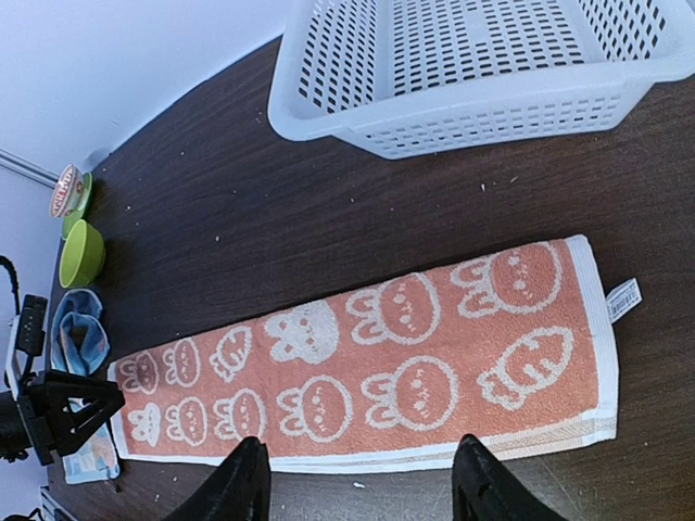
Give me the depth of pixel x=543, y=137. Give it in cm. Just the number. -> 23.8
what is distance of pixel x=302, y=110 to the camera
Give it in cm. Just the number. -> 22.8
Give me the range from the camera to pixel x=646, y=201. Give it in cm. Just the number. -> 19.1
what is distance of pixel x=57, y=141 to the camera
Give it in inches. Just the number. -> 23.0
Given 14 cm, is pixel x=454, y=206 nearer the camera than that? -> nope
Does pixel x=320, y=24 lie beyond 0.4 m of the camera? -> nope
